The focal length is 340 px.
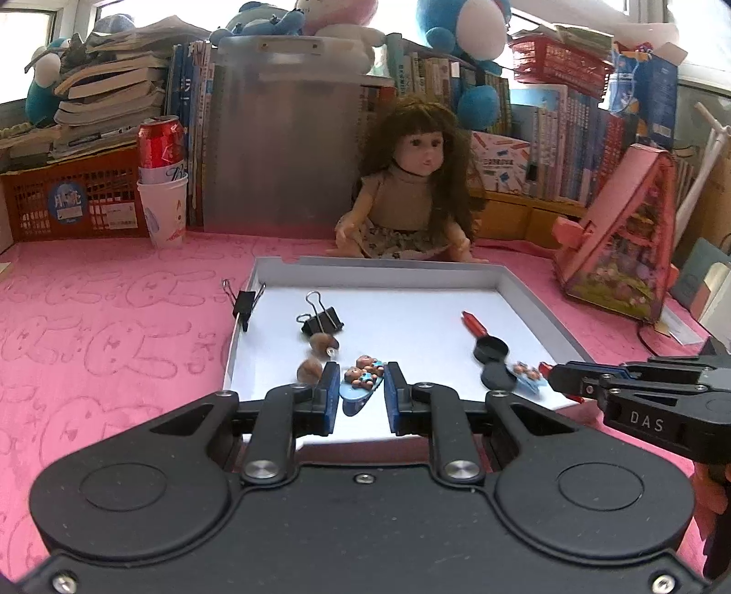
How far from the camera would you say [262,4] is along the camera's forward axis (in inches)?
16.82

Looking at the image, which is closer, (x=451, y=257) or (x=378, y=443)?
(x=378, y=443)

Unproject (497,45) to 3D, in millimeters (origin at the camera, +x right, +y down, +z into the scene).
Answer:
(244, -450, 474)

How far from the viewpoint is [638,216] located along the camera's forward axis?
349mm

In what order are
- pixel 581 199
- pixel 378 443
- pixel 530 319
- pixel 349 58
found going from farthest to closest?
pixel 581 199 → pixel 349 58 → pixel 530 319 → pixel 378 443

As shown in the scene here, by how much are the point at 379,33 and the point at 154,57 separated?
35.5 cm

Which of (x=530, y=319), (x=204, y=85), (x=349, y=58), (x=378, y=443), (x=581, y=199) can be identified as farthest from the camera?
(x=581, y=199)

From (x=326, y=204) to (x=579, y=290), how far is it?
15.27 inches

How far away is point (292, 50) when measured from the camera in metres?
0.40

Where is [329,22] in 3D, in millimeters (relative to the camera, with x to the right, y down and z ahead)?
(-60, -451, 444)

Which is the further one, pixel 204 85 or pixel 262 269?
pixel 204 85

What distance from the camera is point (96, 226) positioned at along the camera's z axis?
430 mm

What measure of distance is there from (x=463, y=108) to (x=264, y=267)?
1.305ft

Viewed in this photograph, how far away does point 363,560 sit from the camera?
0.126ft

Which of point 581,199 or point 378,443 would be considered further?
point 581,199

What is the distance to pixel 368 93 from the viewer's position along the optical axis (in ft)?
1.45

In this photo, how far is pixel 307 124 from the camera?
45.2cm

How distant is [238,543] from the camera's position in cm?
4.0

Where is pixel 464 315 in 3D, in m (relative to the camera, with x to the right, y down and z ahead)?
(0.104, 0.028, 0.345)

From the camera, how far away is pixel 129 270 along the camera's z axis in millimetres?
359

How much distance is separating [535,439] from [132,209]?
22.18 inches

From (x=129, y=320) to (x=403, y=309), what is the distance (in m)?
0.28

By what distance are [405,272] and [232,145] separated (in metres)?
0.31
